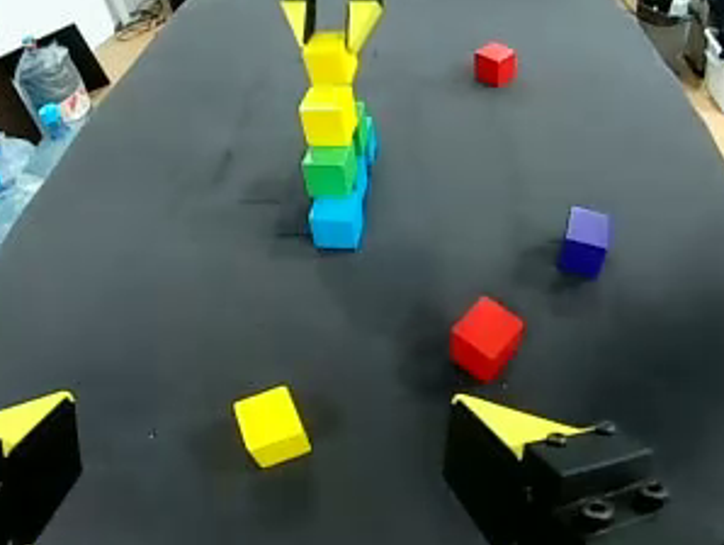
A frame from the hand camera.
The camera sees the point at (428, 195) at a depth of 0.39 m.
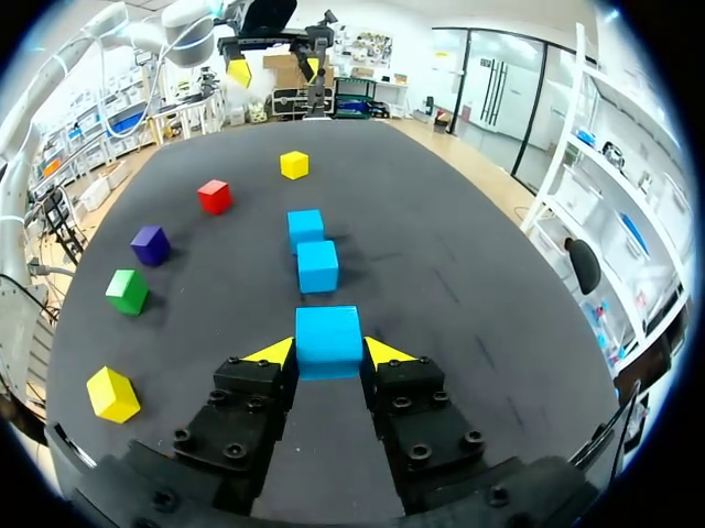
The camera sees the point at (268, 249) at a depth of 0.22 m.
